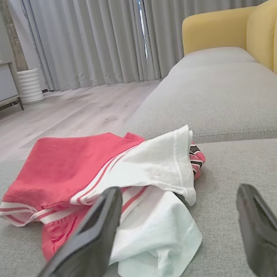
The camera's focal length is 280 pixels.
<question>Tell me which of point column 76, row 213 and point column 257, row 111 sits nearer to the lens.</question>
<answer>Point column 76, row 213.</answer>
<question>Find the distance between point column 127, row 113 and the camera.</question>
<answer>~2363 millimetres.</answer>
<question>Please report the distance between the lens and point column 33, row 115.</question>
<answer>~2897 millimetres.</answer>
